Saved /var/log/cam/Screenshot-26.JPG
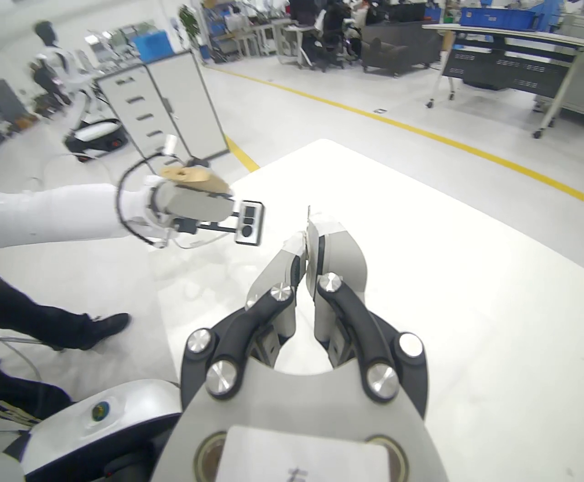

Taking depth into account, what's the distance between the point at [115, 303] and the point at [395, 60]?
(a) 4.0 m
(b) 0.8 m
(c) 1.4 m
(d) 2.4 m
(a) 4.0 m
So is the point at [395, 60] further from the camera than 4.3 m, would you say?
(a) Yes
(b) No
(b) No
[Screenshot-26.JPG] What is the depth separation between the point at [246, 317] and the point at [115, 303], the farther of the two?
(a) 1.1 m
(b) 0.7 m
(a) 1.1 m
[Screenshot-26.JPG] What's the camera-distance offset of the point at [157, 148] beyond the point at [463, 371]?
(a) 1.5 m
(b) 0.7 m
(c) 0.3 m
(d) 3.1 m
(a) 1.5 m
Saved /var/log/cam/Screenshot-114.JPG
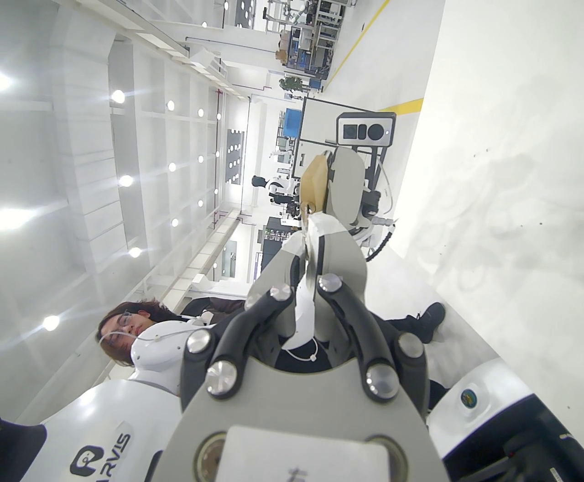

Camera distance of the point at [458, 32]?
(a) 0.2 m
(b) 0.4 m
(b) 0.4 m
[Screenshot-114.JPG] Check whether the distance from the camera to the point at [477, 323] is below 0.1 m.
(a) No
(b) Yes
(a) No
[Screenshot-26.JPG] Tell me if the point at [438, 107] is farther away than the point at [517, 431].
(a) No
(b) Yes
(b) Yes
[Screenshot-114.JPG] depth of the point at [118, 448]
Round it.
0.2 m
